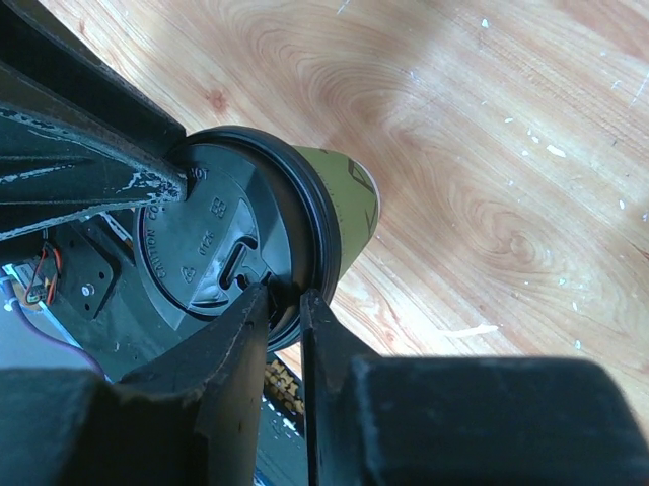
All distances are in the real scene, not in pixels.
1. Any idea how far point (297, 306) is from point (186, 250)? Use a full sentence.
Taking depth into account, point (297, 306) and point (186, 250) are 5.0 centimeters apart.
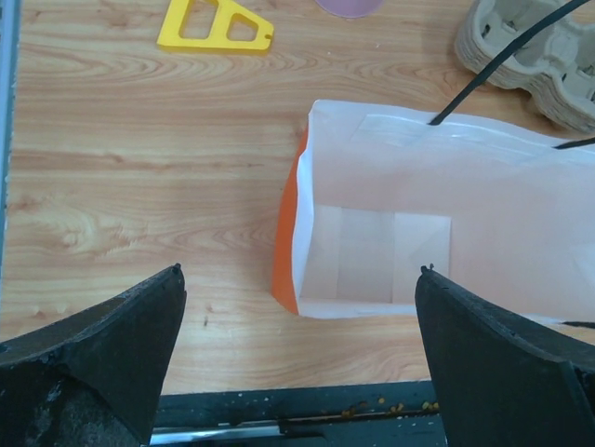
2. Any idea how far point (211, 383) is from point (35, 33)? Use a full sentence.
Taking depth into account, point (211, 383) and point (35, 33) are 44.5 centimeters apart.
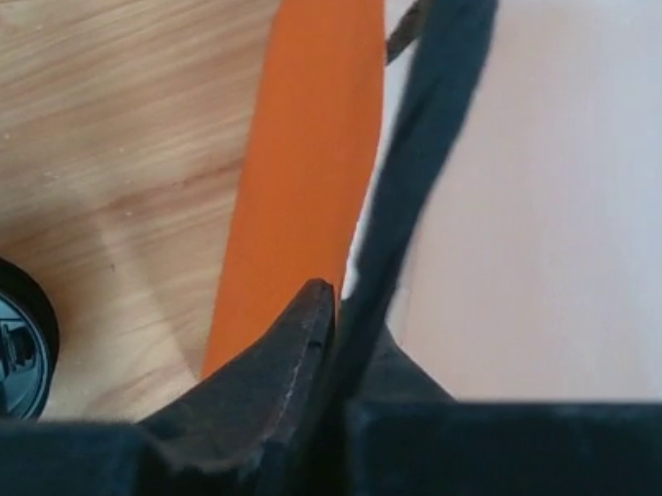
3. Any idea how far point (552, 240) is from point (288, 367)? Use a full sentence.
Taking depth into account, point (552, 240) and point (288, 367) are 32.2 centimeters apart.
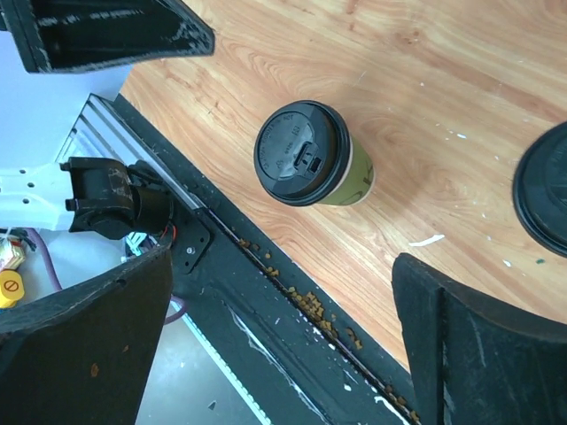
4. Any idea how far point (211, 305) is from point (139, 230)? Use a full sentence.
Taking depth into account, point (211, 305) and point (139, 230) are 13.7 centimeters apart.
